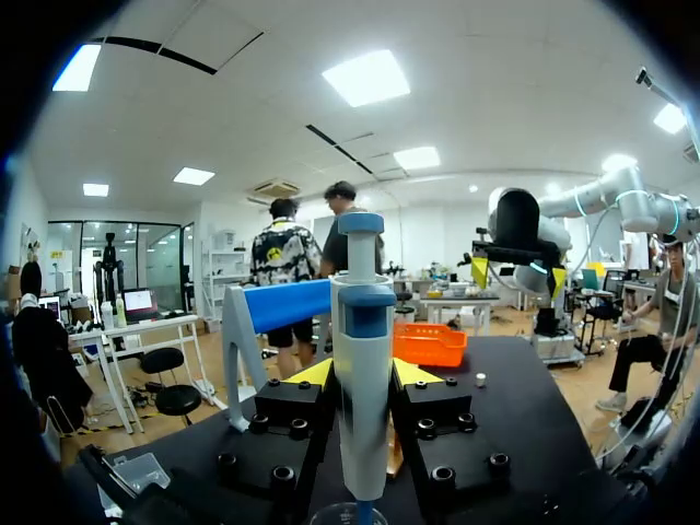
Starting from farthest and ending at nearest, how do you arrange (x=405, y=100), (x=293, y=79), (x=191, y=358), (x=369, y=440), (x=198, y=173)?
(x=198, y=173) > (x=191, y=358) > (x=405, y=100) > (x=293, y=79) > (x=369, y=440)

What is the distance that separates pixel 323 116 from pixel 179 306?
5.332 m

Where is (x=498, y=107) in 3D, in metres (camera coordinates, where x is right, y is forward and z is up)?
(1.429, 1.634, 1.733)

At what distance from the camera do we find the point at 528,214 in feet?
0.832

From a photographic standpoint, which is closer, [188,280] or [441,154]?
[441,154]

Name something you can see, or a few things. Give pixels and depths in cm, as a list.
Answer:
- pipette (364,404): 9.1 cm
- orange bin (430,341): 60.4 cm

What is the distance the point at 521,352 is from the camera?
0.597 metres

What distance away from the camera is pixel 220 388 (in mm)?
1687

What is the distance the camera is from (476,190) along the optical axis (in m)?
4.171

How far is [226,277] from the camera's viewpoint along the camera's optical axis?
4150mm

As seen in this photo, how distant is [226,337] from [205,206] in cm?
500.9

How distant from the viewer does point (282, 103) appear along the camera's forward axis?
168.6 centimetres

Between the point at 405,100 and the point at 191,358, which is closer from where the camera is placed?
the point at 405,100

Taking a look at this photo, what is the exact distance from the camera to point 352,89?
1535 mm

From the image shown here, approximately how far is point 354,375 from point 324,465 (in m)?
0.305

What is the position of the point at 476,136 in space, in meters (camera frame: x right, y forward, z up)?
(1.466, 2.310, 1.753)

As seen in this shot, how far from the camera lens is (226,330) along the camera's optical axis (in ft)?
0.964

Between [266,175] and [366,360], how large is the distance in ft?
13.096
